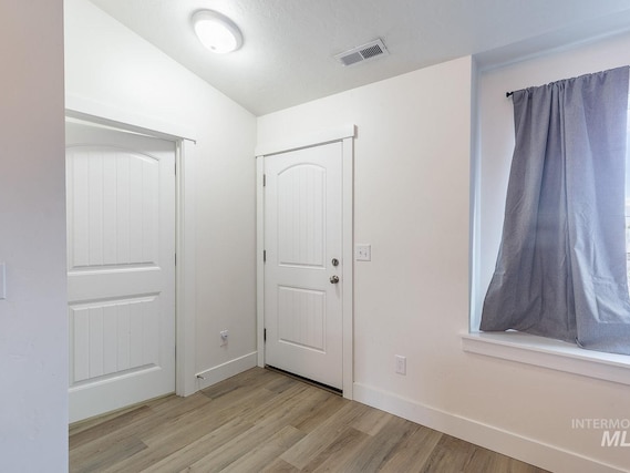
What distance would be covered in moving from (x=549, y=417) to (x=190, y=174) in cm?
276

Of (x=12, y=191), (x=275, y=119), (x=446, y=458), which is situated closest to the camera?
(x=12, y=191)

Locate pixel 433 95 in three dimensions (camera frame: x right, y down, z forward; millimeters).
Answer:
(763, -901, 2005)

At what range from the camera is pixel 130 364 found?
7.54ft

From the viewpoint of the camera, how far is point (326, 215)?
2.53 m

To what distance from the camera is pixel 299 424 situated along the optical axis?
208 centimetres

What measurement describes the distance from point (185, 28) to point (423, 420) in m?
2.95

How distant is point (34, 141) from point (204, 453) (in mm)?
1744

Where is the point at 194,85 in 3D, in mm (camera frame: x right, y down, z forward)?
(-933, -1173, 2510)

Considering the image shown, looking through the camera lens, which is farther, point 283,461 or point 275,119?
point 275,119

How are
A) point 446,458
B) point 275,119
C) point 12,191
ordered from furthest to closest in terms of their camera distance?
point 275,119 > point 446,458 > point 12,191

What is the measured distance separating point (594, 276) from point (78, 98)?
121 inches

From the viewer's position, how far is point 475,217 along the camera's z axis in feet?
6.64

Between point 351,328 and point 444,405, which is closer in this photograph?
point 444,405

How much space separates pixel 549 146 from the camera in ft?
5.77

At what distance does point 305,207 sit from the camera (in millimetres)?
2651

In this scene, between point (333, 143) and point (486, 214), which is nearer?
point (486, 214)

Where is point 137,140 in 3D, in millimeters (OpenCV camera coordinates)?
(-1252, -685, 2306)

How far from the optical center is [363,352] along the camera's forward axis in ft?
7.69

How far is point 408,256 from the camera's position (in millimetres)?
2116

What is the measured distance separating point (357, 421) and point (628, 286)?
1765mm

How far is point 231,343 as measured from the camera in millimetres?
2806

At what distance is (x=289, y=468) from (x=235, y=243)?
1717 millimetres
